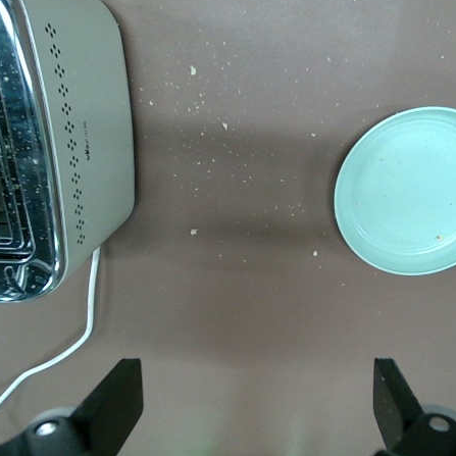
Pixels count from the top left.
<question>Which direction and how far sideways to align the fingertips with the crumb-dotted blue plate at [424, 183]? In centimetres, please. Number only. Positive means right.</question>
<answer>17.4</answer>
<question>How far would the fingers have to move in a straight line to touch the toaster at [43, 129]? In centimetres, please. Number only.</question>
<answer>22.0</answer>
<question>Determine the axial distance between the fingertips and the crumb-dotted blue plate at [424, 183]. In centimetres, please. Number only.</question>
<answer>30.4</answer>
